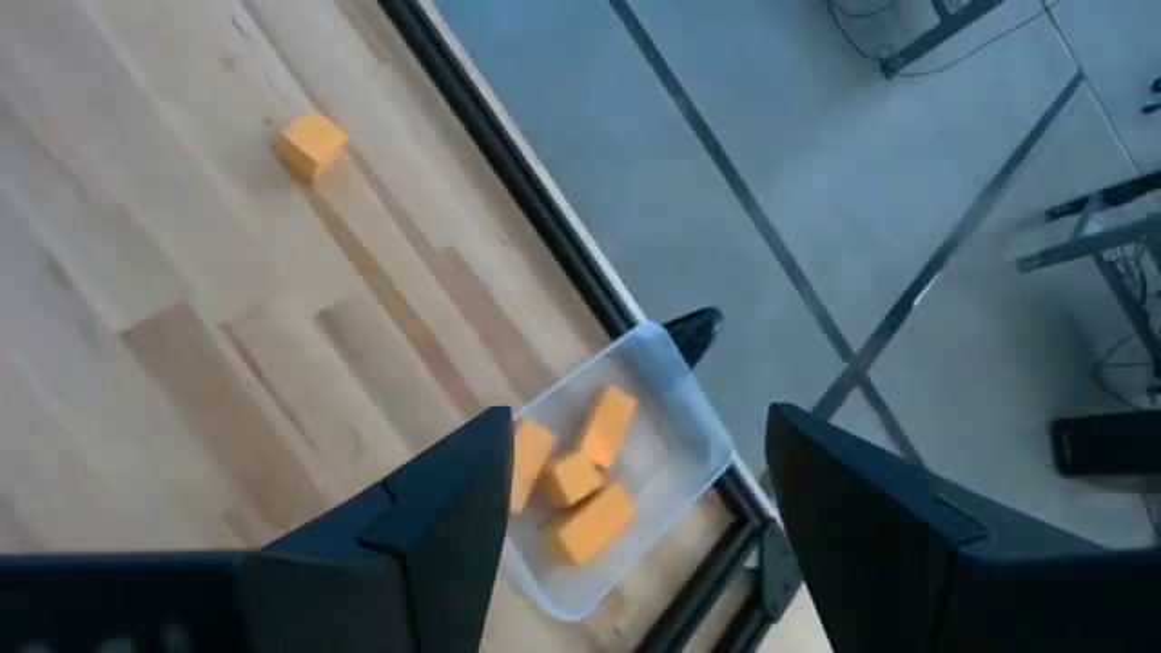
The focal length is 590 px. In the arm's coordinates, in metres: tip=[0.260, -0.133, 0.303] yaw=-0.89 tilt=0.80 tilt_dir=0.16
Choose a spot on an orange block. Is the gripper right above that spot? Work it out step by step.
Orange block: pixel (614, 407)
Going straight down, the gripper lands at: (378, 491)
Offset right in the picture: about 0.169 m
Offset up in the picture: about 0.069 m
Picture right, in the arm's axes = (cos(yaw), sin(yaw)) = (cos(-0.89), sin(-0.89)) = (0.629, -0.777)
Picture up, in the arm's axes = (-sin(yaw), cos(yaw)) = (0.777, 0.629)
Move = offset right * picture right + offset up * picture up = 0.169 * (0.629, -0.777) + 0.069 * (0.777, 0.629) = (0.160, -0.088) m
Goal = tip + move = (0.260, -0.133) + (0.160, -0.088) = (0.420, -0.221) m
Distance to move = sqrt(0.160^2 + (-0.088)^2) = 0.183 m
Lined up (within 0.02 m)? 0.183 >= 0.02, so no
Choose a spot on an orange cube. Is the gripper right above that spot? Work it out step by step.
Orange cube: pixel (312, 142)
Going straight down, the gripper lands at: (378, 491)
Offset right in the picture: about -0.073 m
Offset up in the picture: about 0.218 m
Picture right, in the arm's axes = (cos(yaw), sin(yaw)) = (cos(-0.89), sin(-0.89)) = (0.629, -0.777)
Picture up, in the arm's axes = (-sin(yaw), cos(yaw)) = (0.777, 0.629)
Move = offset right * picture right + offset up * picture up = -0.073 * (0.629, -0.777) + 0.218 * (0.777, 0.629) = (0.123, 0.194) m
Goal = tip + move = (0.260, -0.133) + (0.123, 0.194) = (0.383, 0.061) m
Distance to move = sqrt(0.123^2 + 0.194^2) = 0.230 m
Lined up (within 0.02 m)? 0.230 >= 0.02, so no
